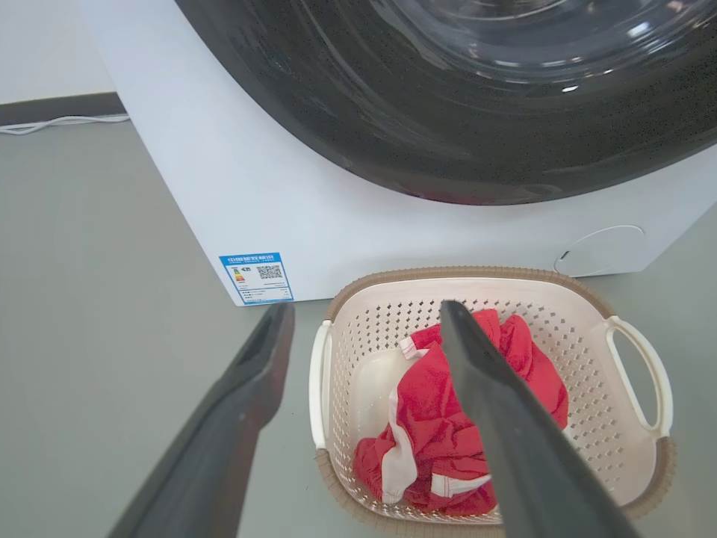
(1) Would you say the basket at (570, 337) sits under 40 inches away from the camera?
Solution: yes
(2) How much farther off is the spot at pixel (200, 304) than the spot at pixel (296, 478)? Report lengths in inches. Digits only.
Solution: 5.8
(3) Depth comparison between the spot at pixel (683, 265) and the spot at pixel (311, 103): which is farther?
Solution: spot at pixel (683, 265)
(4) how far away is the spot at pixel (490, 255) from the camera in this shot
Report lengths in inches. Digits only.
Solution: 17.9
